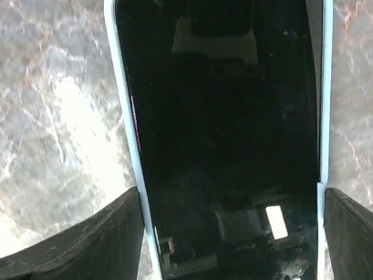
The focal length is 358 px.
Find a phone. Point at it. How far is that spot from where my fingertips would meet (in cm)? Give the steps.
Where the fingertips would meet: pixel (236, 196), depth ≈ 14.9 cm
Phone: pixel (225, 128), depth ≈ 14.0 cm
Forward = object depth - fingertip depth = 14.0 - 14.9 = -0.9 cm
Right of the fingertips ≈ -0.4 cm
Down from the fingertips ≈ -2.8 cm
Straight-line distance = sqrt(forward^2 + right^2 + down^2) = sqrt((-0.9)^2 + (-0.4)^2 + (-2.8)^2) = 3.0 cm
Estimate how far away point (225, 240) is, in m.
0.160
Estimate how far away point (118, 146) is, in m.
0.144
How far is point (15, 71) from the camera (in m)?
0.129
